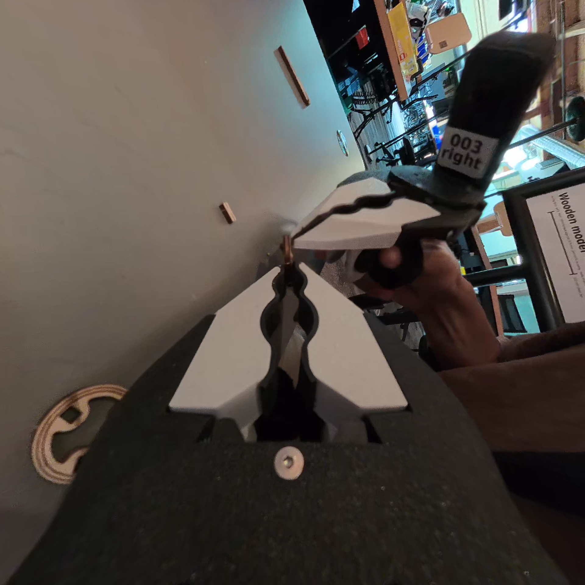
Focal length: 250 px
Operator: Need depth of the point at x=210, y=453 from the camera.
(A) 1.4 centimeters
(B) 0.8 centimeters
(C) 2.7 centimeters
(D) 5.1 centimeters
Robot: (D)
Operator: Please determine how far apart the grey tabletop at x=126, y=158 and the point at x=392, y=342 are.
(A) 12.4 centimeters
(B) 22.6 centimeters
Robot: (A)
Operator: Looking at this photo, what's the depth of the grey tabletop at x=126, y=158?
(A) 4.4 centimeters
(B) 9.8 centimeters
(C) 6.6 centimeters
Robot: (B)
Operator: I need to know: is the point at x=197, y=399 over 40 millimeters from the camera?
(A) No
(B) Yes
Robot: (B)
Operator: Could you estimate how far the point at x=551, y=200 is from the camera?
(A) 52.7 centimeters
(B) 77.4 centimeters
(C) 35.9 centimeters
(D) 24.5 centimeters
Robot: (C)
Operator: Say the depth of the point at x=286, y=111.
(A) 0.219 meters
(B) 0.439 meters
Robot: (A)
